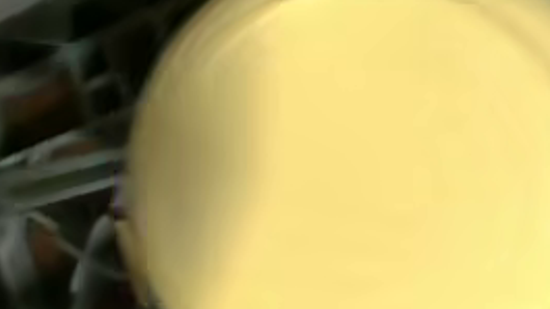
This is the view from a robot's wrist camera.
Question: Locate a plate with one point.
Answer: (397, 189)

